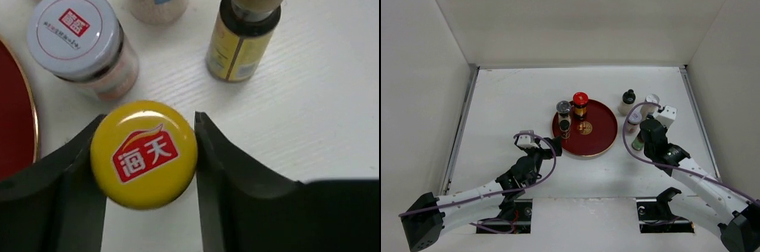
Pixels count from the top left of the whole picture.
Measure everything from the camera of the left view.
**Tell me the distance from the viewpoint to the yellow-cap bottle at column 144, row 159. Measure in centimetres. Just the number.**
10.2

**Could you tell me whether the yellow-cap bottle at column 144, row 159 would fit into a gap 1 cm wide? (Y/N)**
N

